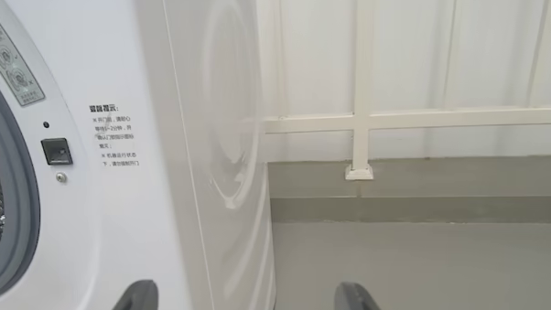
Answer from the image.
> Along the viewing direction, how far away is the spot at x=314, y=245 (centimetres)? Leave out the unit.
109.1
> Can you tell how far the spot at x=154, y=36 is from the camera (centimetres)? Leave out the unit.
32.3
> Note to self: check how much farther the spot at x=342, y=88 is from the camera than the spot at x=193, y=220. (Unit: centimetres) Leave out the unit.
86.9
